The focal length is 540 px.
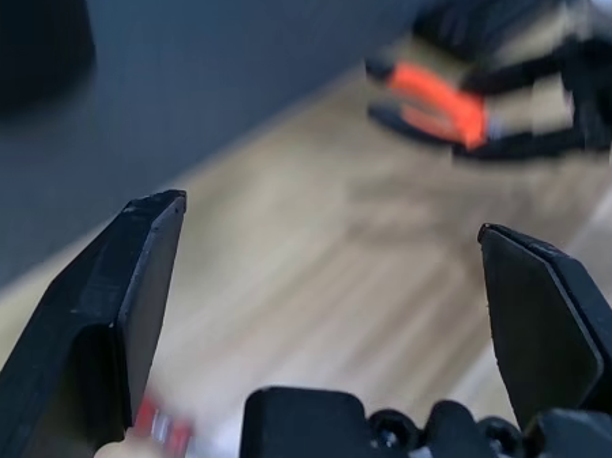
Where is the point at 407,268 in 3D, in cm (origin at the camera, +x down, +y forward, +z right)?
(2.6, 36.4, 6.8)

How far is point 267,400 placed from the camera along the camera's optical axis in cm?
6.6

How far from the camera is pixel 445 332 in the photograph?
33.3 centimetres

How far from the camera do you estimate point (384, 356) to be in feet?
1.069

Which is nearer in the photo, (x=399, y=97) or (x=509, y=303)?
(x=509, y=303)

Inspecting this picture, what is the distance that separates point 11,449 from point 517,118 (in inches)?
18.38

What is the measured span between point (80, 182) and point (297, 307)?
0.153 meters

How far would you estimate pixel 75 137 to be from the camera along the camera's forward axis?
0.963 ft

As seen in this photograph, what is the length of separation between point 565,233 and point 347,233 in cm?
15.2

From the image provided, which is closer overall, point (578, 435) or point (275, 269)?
point (578, 435)

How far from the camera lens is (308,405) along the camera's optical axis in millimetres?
66

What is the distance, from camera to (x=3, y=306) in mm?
318

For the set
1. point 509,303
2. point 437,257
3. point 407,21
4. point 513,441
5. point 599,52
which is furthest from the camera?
point 407,21

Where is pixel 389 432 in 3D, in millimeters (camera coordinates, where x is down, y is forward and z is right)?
(25, 68, 10)

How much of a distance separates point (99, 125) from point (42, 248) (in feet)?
0.269

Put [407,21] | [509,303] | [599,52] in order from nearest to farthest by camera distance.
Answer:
1. [509,303]
2. [599,52]
3. [407,21]

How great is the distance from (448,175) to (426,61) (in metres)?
0.152

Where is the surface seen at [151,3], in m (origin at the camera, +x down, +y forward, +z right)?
(-0.122, 0.283, -0.083)

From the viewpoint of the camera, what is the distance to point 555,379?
0.094 meters

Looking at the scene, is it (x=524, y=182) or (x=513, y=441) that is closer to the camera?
(x=513, y=441)

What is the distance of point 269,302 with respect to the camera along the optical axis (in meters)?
0.354

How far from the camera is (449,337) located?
33.1 cm

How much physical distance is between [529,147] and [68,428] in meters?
0.288
